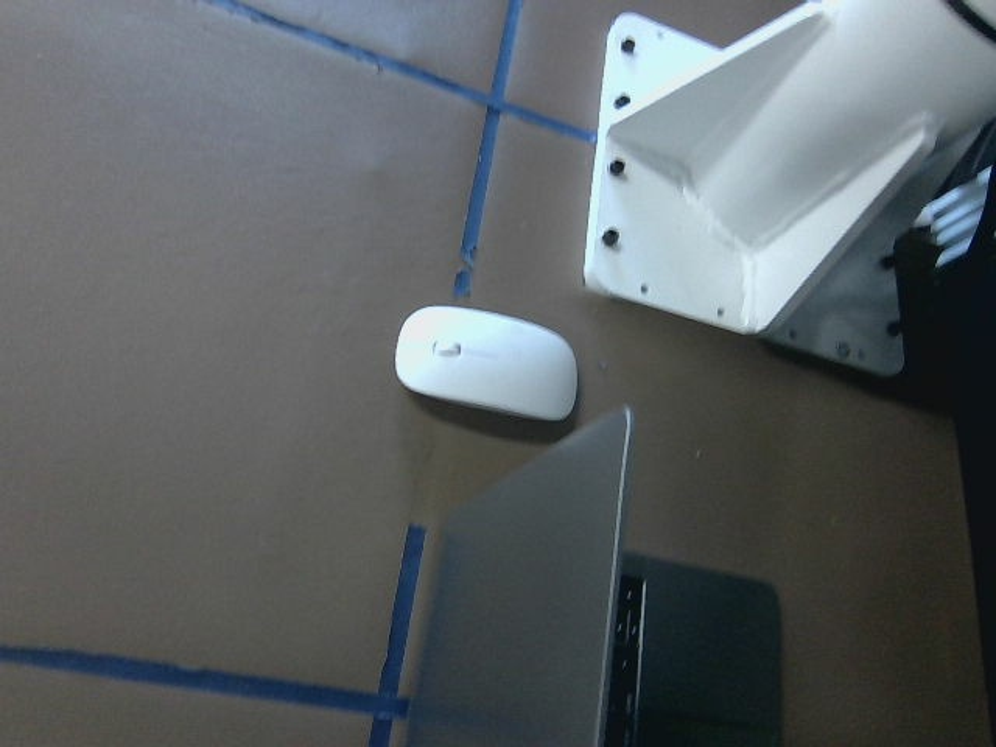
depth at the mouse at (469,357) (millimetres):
411
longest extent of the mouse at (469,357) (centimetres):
10.9
